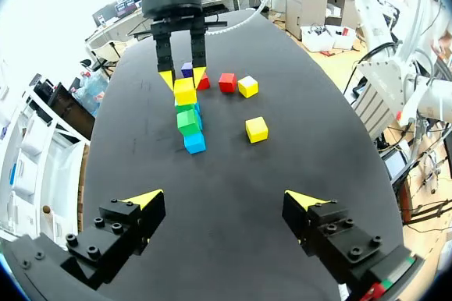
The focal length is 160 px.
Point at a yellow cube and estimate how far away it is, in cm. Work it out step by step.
Position in the image: (256, 127)
Opposite edges: (253, 119), (260, 140)
Apparent span = sqrt((260 - 253)^2 + (140 - 119)^2) = 22 px
True span: about 3.8 cm
Depth = focal length * true span / apparent span = 160 * 3.8 / 22 = 27.6 cm
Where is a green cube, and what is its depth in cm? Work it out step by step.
Position in the image: (188, 125)
Opposite edges: (184, 112), (191, 134)
Apparent span = sqrt((191 - 184)^2 + (134 - 112)^2) = 23 px
True span: about 4.0 cm
Depth = focal length * true span / apparent span = 160 * 4.0 / 23 = 27.8 cm
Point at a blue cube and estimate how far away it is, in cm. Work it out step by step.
Position in the image: (193, 141)
Opposite edges: (185, 146), (204, 141)
Apparent span = sqrt((204 - 185)^2 + (146 - 141)^2) = 20 px
True span: about 3.3 cm
Depth = focal length * true span / apparent span = 160 * 3.3 / 20 = 26.4 cm
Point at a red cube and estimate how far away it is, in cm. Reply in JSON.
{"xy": [228, 79], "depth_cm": 34.1}
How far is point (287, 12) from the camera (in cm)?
163.1
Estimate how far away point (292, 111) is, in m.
0.31
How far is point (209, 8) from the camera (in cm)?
224.1
